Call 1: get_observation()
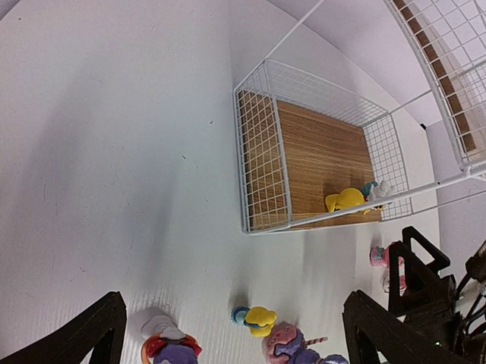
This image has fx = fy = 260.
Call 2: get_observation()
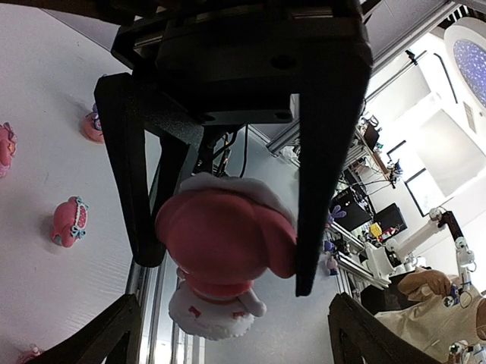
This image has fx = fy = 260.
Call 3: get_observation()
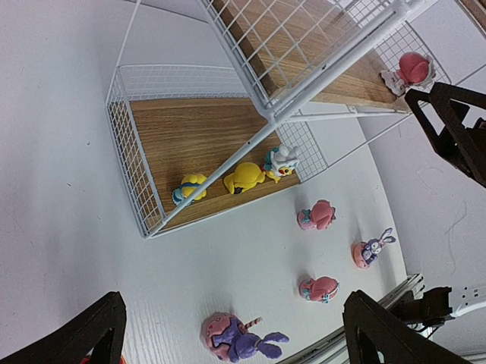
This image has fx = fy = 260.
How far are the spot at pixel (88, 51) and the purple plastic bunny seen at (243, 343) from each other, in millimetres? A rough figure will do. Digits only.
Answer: 478
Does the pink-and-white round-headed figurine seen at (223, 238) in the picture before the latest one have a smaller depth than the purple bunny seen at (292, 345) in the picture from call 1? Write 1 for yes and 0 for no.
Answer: 1
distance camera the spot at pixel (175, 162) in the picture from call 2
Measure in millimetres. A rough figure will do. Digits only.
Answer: 130
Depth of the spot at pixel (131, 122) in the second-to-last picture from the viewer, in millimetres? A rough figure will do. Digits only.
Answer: 92
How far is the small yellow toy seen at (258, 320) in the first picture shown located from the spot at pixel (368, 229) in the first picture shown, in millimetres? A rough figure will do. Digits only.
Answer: 294
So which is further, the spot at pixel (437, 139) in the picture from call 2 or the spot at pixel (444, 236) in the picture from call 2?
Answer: spot at pixel (437, 139) in the picture from call 2
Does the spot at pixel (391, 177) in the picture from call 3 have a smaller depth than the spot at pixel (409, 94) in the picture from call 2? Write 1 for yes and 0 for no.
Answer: 1
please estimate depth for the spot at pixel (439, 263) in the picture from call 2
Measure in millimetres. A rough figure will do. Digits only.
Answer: 2830
